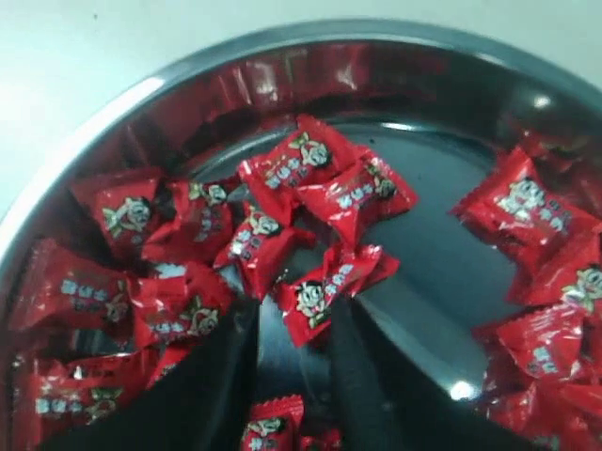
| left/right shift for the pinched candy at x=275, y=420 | 0.7 centimetres left |
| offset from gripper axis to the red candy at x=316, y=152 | 0.7 centimetres right; 3.2 centimetres up |
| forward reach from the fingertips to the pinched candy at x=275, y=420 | 0.7 centimetres |
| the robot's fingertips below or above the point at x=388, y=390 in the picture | above |
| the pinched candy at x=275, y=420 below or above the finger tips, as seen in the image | below |
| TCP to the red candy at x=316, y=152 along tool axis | 6.0 centimetres |
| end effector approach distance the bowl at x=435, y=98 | 7.0 centimetres |
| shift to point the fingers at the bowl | 5.1 centimetres right; 5.0 centimetres up |
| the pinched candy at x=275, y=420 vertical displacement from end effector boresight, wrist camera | 3.7 centimetres down |
